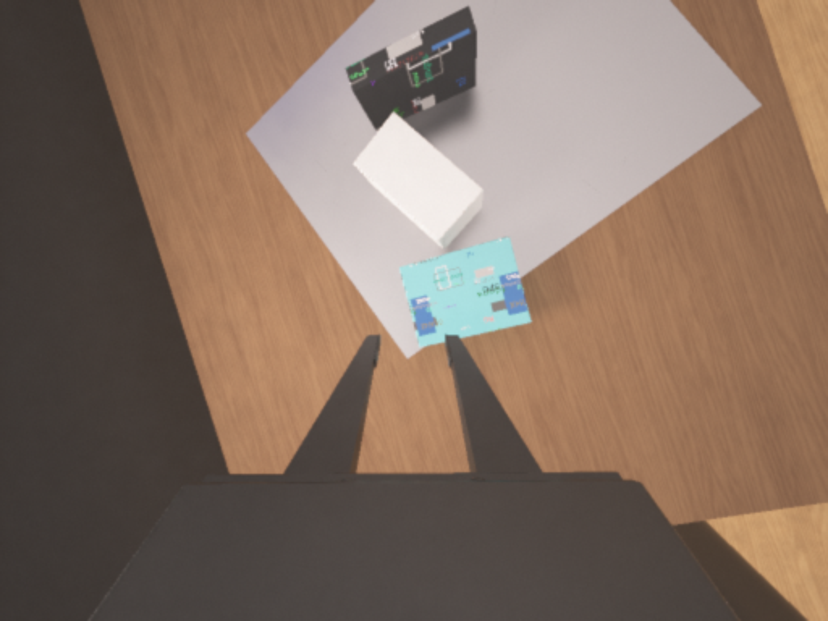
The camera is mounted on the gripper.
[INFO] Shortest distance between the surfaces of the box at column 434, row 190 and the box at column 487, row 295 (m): 0.009
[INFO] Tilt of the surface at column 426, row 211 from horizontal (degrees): 0
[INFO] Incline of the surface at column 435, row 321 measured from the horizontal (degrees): 0
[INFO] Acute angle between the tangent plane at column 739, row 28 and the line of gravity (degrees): 90
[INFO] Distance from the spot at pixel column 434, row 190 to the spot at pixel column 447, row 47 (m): 0.105
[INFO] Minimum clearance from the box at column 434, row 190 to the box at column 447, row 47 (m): 0.023
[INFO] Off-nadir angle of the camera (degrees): 11
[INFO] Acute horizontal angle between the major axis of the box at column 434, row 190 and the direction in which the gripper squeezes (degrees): 43
